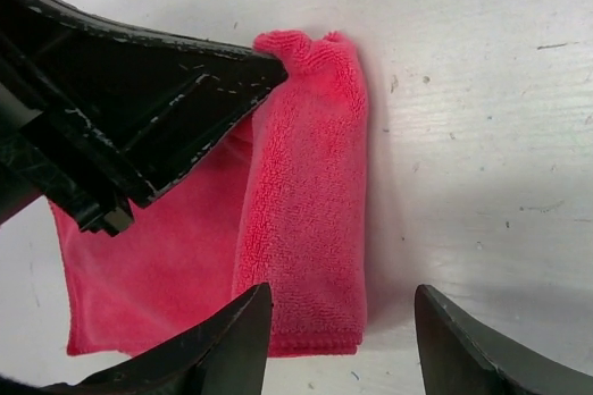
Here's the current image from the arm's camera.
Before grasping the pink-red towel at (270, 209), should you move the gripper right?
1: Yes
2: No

2

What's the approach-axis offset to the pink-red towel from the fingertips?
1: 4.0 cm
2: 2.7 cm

1

